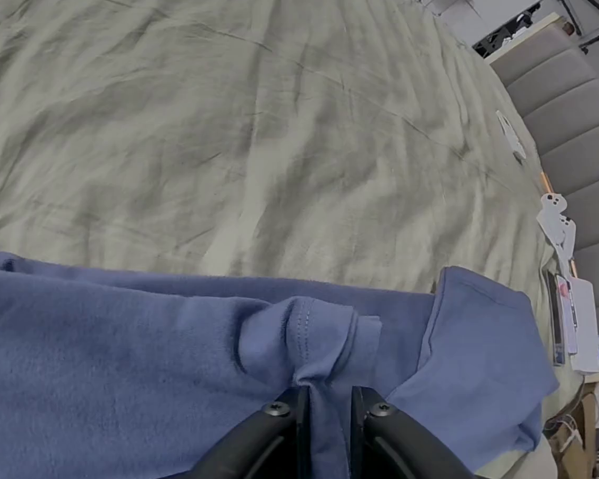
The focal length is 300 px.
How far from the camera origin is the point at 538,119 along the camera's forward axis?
27.84 inches

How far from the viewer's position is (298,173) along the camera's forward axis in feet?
0.599

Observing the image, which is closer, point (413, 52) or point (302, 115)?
point (302, 115)

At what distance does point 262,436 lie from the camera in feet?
0.236

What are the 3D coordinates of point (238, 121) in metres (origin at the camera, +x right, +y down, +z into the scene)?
(-0.038, -0.072, 0.173)

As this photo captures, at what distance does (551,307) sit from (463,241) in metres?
0.287

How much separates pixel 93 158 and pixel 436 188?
10.96 inches

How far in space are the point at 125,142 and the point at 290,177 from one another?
0.096m

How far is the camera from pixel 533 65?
28.28 inches

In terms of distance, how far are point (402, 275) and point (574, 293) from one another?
0.586 metres

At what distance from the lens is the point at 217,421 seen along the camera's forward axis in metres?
0.105

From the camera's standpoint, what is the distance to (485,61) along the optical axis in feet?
2.952

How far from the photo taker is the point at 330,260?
17.2 cm

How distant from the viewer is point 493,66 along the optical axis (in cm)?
87.5

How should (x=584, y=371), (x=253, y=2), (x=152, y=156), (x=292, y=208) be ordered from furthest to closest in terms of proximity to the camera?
(x=584, y=371), (x=253, y=2), (x=292, y=208), (x=152, y=156)

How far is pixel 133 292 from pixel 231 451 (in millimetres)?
72

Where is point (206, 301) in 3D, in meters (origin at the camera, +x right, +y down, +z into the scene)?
(-0.038, 0.025, 0.117)

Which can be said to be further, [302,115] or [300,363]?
[302,115]

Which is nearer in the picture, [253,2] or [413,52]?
[253,2]

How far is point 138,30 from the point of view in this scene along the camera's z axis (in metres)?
0.157

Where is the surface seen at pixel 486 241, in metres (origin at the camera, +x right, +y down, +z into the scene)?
(0.211, -0.001, 0.298)

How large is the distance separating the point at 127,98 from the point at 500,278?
14.89 inches

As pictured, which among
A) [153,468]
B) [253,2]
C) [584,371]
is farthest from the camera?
[584,371]
